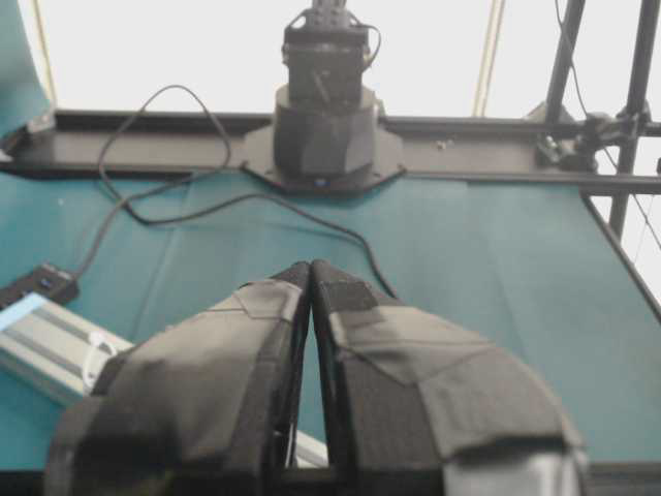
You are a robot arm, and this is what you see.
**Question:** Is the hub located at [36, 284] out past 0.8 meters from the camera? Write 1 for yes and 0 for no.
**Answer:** 0

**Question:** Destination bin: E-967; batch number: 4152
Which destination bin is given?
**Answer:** The destination bin is E-967.

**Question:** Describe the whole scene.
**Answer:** Two dark gripper fingers wrapped in tape reach over a work surface covered in teal material. A black robot base is mounted on a dark frame at the far side, and a black cable curves across the surface. On the left are a black box-shaped device and a long silver and white object.

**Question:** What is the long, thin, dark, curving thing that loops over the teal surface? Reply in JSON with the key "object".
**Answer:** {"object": "cable"}

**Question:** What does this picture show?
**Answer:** It shows a robot gripper's view of a teal work surface with a cable, a few objects on the left and another robot's black base at the back.

